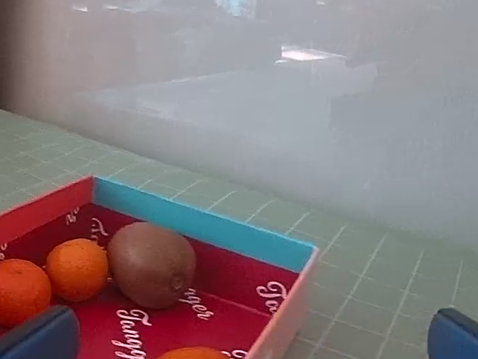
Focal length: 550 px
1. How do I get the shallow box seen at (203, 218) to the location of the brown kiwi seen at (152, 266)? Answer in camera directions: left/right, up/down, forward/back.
Left: 2.8 cm / down: 2.6 cm / back: 3.0 cm.
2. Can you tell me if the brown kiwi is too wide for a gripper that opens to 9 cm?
Nope.
